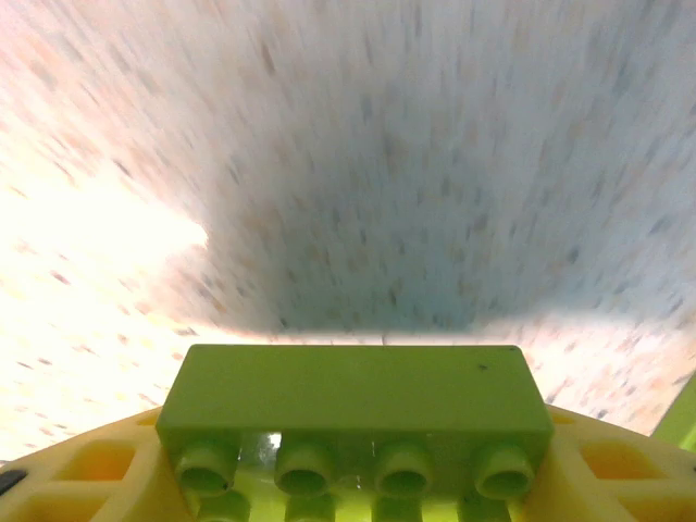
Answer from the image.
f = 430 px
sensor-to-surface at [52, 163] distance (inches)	3.8
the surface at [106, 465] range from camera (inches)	2.8
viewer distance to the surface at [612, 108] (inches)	3.6
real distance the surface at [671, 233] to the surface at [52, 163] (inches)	5.8
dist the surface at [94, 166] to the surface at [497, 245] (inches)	3.8
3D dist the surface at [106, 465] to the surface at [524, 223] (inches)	3.9
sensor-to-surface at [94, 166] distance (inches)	3.8
